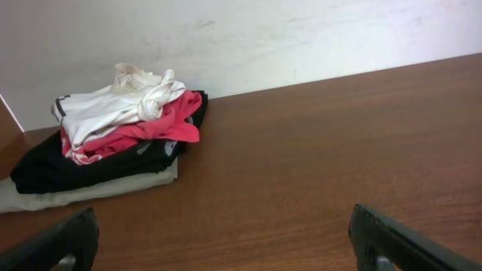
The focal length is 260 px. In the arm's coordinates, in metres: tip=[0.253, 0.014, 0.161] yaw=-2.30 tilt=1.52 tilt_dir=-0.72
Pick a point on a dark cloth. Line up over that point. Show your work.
Dark cloth: at (45, 173)
Where the gripper would land: below the image
Error right in the image ≈ -0.289 m
Error up in the image ≈ 0.231 m
Image right, in the arm's axes = (cos(yaw), sin(yaw)) = (cos(-2.30), sin(-2.30)) = (-0.666, -0.746)
Image up, in the arm's axes = (-sin(yaw), cos(yaw)) = (0.746, -0.666)
Move = error right × image right + error up × image up = -0.289 × (-0.666, -0.746) + 0.231 × (0.746, -0.666) = (0.365, 0.062) m
New position = tip + move = (0.253, 0.014) + (0.365, 0.062) = (0.618, 0.076) m
Length of the move = √(0.365² + 0.062²) = 0.370 m
Already lined up (within 0.02 m)? 0.370 ≥ 0.02, so no
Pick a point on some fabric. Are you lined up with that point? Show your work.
Fabric: at (90, 113)
Where the gripper would land: below the image
Error right in the image ≈ -0.220 m
Error up in the image ≈ 0.287 m
Image right, in the arm's axes = (cos(yaw), sin(yaw)) = (cos(-2.30), sin(-2.30)) = (-0.666, -0.746)
Image up, in the arm's axes = (-sin(yaw), cos(yaw)) = (0.746, -0.666)
Move = error right × image right + error up × image up = -0.220 × (-0.666, -0.746) + 0.287 × (0.746, -0.666) = (0.361, -0.027) m
New position = tip + move = (0.253, 0.014) + (0.361, -0.027) = (0.614, -0.013) m
Length of the move = √(0.361² + (-0.027)²) = 0.362 m
Lined up (within 0.02 m)? 0.362 ≥ 0.02, so no
